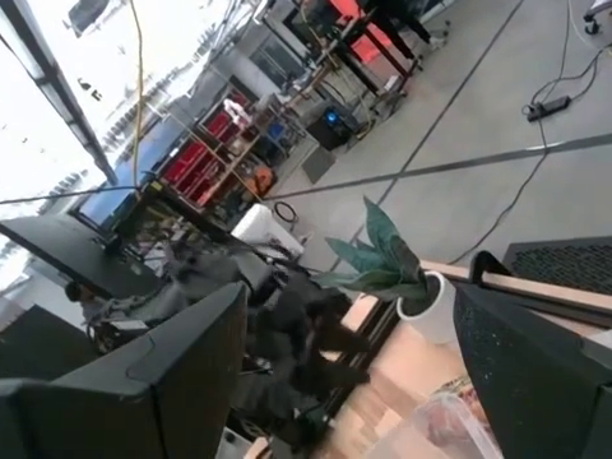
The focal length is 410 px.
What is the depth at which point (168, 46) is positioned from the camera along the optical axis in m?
4.880

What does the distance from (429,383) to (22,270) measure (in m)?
5.034

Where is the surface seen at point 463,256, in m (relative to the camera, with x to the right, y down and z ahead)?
(0.902, 0.157, 2.351)

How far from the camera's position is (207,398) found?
7.8cm

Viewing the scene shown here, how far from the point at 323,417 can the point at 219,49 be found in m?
5.291

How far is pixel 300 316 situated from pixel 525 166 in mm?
2428

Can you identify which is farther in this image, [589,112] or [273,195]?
[273,195]

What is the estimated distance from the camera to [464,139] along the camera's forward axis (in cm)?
332.0

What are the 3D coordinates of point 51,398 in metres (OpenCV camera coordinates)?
(-0.024, 0.016, 0.039)

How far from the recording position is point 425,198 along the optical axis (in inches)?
125.49

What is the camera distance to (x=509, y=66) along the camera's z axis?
11.765ft

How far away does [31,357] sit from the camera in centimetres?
419.3

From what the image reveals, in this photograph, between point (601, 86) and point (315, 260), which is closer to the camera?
point (601, 86)

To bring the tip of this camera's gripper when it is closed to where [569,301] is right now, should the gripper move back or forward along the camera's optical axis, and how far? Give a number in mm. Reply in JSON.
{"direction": "forward", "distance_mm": 413}

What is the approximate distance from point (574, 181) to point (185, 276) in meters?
2.196

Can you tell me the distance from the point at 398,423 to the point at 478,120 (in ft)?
10.596

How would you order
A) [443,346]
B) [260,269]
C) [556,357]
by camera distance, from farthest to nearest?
1. [260,269]
2. [443,346]
3. [556,357]

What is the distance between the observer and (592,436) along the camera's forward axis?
2.36 inches

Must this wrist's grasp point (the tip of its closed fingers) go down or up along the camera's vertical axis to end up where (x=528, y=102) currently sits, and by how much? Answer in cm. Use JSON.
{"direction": "up", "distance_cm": 92.8}

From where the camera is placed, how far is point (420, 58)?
5590 mm

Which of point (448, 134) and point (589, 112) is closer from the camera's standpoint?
point (589, 112)

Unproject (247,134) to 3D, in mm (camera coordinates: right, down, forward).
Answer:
(-782, -1290, 5700)

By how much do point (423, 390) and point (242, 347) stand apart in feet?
2.008

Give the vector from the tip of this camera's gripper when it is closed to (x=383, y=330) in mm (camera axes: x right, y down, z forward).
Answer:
(137, 177, 693)

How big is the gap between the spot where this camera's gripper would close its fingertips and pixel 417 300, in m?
0.594

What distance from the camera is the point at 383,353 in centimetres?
77.5

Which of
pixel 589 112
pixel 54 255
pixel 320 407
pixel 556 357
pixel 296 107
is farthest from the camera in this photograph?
pixel 296 107
